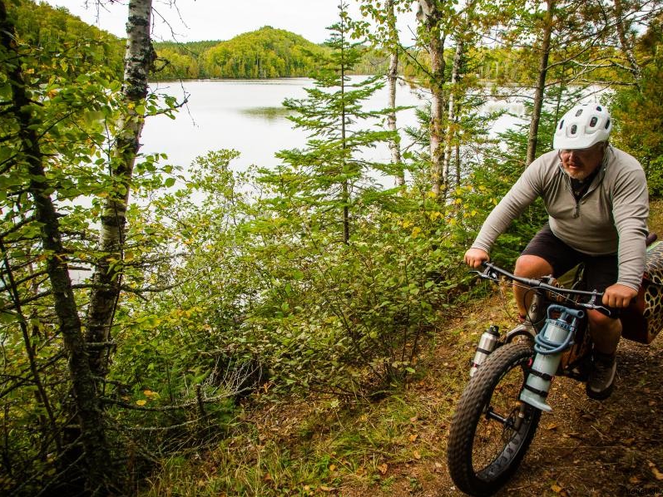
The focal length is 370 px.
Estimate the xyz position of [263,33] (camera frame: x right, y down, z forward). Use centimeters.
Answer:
(-1139, -3617, 6348)

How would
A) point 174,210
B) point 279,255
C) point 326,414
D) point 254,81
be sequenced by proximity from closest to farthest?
point 326,414 < point 279,255 < point 174,210 < point 254,81

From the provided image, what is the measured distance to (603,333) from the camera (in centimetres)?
258

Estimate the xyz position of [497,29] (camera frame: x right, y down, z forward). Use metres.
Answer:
(2.94, -3.87, 6.51)

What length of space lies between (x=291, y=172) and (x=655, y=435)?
5.85 meters

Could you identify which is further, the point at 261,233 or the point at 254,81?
the point at 254,81

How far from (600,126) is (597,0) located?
565 cm

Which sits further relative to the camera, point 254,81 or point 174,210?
point 254,81

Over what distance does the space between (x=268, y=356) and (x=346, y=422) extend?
1.41 metres

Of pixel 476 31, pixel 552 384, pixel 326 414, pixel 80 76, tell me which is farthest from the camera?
pixel 476 31

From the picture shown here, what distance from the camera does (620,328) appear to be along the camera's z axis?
2571 millimetres

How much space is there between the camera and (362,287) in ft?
14.8

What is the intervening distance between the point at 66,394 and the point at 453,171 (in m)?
20.3

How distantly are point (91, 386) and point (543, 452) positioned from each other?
3860 mm

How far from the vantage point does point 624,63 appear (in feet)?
41.5

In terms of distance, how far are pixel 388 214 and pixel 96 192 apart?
4449 mm

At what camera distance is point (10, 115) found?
8.42 ft

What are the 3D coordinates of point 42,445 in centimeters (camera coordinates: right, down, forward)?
(-259, 177, 346)

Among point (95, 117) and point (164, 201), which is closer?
point (95, 117)

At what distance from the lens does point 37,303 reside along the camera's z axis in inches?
154

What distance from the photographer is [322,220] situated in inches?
276

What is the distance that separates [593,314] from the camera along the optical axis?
2.51 metres

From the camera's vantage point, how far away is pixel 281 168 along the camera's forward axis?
691 centimetres
